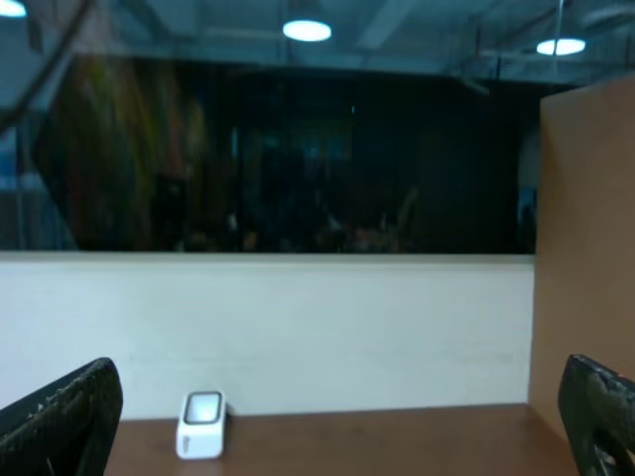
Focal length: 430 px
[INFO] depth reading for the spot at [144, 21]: 35 inches
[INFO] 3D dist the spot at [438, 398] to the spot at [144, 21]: 43 inches
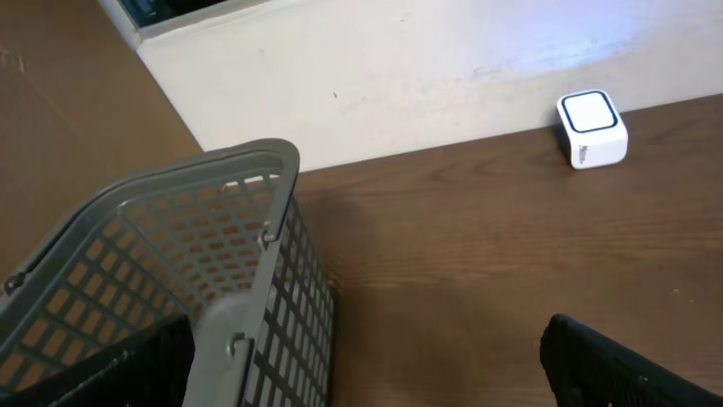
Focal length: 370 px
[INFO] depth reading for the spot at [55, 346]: 15 inches
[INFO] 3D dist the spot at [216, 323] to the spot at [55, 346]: 10 inches
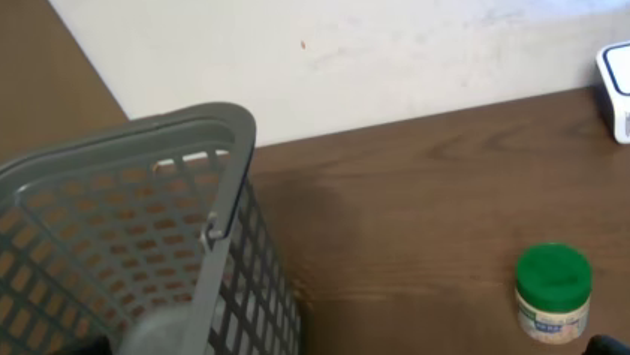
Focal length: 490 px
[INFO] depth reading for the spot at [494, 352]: 19 inches
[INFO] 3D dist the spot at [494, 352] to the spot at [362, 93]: 18 inches
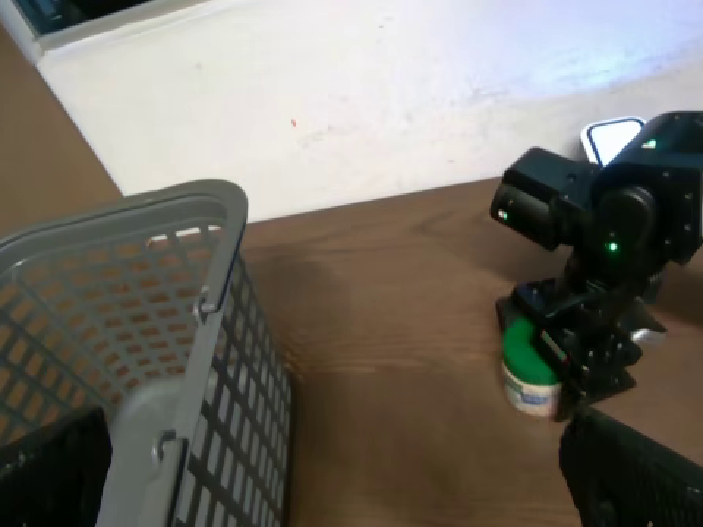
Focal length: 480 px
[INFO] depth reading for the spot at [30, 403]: 18 inches
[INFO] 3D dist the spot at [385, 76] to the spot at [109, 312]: 19 inches
